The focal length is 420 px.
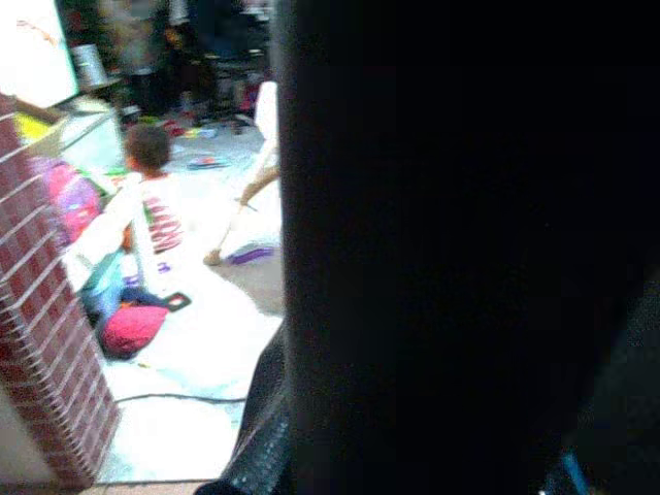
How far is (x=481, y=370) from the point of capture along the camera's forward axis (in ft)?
0.200

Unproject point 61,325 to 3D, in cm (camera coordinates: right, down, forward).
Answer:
(-48.2, 14.9, 74.1)

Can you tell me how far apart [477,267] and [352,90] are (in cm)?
2.7

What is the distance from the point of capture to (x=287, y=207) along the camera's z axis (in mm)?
60

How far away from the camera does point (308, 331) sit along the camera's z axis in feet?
0.216

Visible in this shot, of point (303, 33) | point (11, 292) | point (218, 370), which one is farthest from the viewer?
point (218, 370)

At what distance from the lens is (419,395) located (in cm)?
6.4

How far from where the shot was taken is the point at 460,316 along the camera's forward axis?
57 mm

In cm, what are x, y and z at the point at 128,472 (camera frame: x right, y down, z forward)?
(-43.3, 49.3, 88.7)

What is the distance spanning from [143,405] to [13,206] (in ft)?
1.999

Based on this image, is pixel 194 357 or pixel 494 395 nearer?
pixel 494 395

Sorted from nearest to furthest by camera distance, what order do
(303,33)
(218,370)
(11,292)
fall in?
(303,33), (11,292), (218,370)

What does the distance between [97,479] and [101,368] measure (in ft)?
0.734

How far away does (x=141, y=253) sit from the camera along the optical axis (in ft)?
4.153

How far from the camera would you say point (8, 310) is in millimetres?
600

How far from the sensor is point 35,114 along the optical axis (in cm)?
107.4

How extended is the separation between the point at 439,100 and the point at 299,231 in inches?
0.99

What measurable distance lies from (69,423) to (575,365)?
928 mm

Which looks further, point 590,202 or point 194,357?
point 194,357

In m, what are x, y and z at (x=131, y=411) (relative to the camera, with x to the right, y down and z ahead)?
(-0.484, 0.412, 1.006)

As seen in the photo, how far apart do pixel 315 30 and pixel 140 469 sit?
1071mm

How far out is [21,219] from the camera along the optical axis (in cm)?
63.2

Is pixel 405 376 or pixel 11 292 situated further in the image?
pixel 11 292
